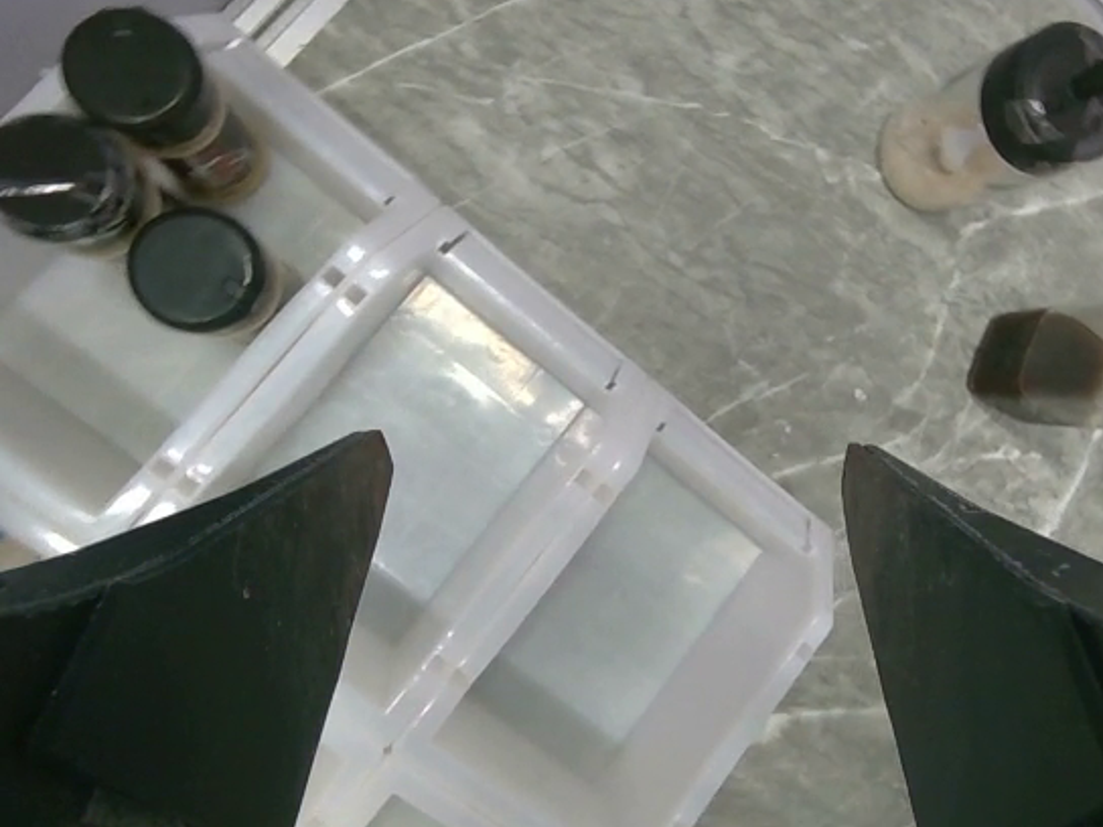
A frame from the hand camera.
### need width of the black-lidded jar seen at <136, 76>
3.3cm

### From end to end, how long is the black-lidded jar seen at <136, 76>?
8.8cm

### In this picture, how far from the camera is the black-lidded jar seen at <136, 76>?
25.1cm

